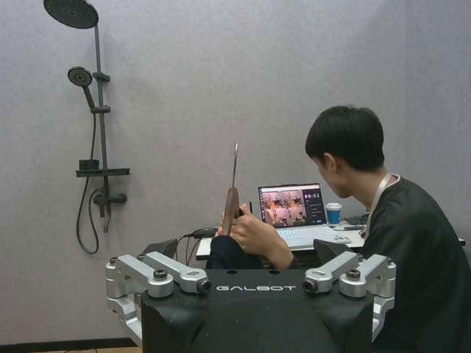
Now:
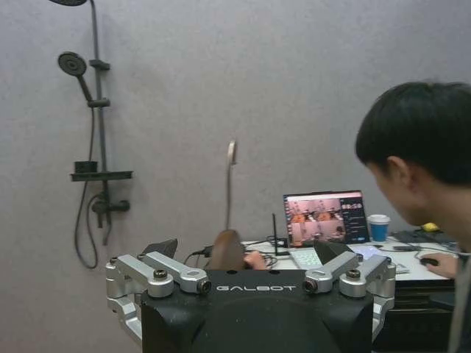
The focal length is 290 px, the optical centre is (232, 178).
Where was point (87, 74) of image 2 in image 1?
[91, 85]
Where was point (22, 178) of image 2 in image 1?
[28, 174]
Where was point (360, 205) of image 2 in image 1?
[319, 195]
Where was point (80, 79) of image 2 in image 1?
[86, 89]
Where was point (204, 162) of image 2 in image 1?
[191, 161]
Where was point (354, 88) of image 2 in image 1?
[314, 101]
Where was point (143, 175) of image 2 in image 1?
[138, 172]
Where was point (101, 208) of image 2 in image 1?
[102, 200]
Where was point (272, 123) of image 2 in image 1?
[249, 128]
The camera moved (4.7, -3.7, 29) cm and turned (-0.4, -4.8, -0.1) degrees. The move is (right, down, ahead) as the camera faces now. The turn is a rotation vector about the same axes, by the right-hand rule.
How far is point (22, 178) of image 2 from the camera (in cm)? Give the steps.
In image 1: (28, 174)
Lens distortion: small
Without the rotation = (28, 174) rotated by (0.4, 4.8, 0.1) degrees = (62, 172)
Shift in x = 62 - 22 = 40 px
Pixels from centre = 62 - 232 = -170 px
Depth = (focal length × move right - pixels from centre × move ahead) / shift = (290 × 4.7 - (-170) × 29) / 40 = (1363 - (-4930)) / 40 = 6293 / 40 = 157.3 cm
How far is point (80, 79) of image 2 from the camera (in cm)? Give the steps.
In image 1: (86, 89)
Lens distortion: small
Without the rotation = (86, 89) rotated by (0.4, 4.8, 0.1) degrees = (115, 90)
Shift in x = 115 - 80 = 35 px
Pixels from centre = 115 - 232 = -117 px
Depth = (focal length × move right - pixels from centre × move ahead) / shift = (290 × 4.7 - (-117) × 29) / 35 = (1363 - (-3393)) / 35 = 4756 / 35 = 135.9 cm
